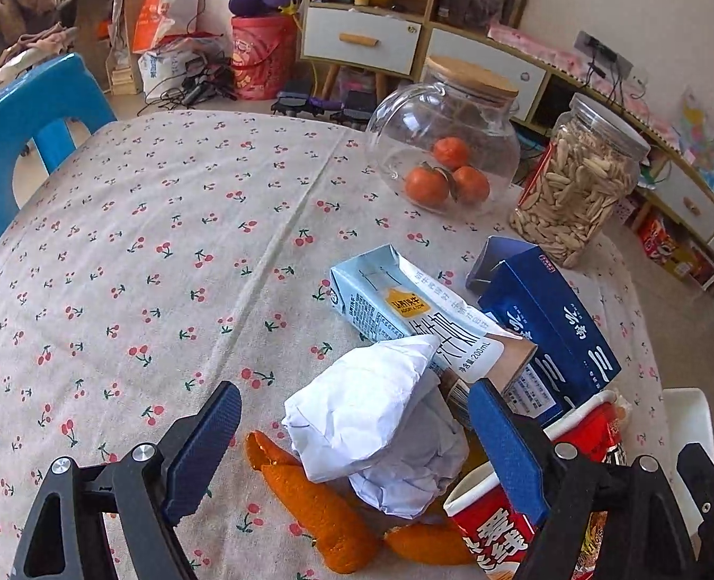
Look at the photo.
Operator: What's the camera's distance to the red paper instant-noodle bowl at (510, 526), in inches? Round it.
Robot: 4 inches.
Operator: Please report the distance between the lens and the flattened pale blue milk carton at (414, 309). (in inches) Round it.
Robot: 7 inches.
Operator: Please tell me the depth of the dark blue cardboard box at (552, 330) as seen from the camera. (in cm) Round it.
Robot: 17 centimetres.
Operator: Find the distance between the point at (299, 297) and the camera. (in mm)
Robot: 215 millimetres.
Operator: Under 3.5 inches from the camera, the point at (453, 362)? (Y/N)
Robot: N.
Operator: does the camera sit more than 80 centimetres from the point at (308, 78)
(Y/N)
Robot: Y.
